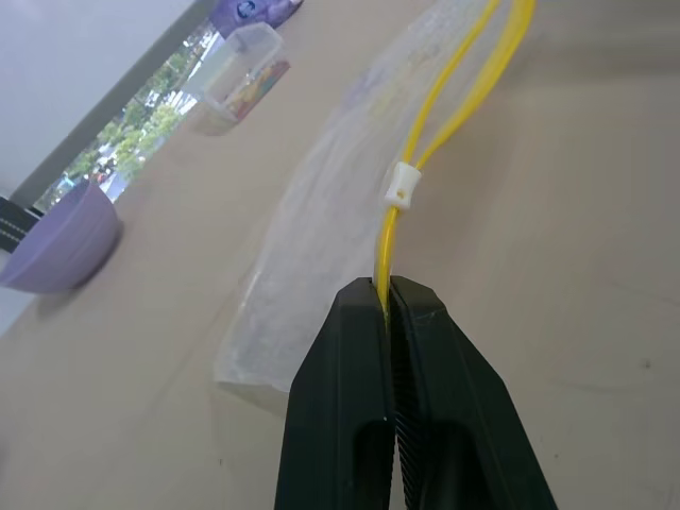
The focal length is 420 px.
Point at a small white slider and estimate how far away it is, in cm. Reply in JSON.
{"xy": [407, 175], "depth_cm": 12.4}
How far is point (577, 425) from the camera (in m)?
0.09
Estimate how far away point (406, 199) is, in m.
0.12
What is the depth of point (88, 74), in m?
0.62
